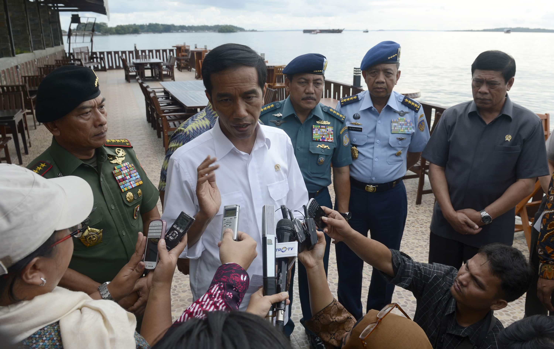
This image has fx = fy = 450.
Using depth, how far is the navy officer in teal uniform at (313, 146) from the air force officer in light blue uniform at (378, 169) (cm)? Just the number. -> 35.3
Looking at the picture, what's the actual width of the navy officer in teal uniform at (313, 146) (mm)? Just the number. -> 434
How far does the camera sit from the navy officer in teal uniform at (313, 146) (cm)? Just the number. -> 214.0
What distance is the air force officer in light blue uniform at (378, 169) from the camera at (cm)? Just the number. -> 221.0
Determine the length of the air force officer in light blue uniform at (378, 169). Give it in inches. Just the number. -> 55.2
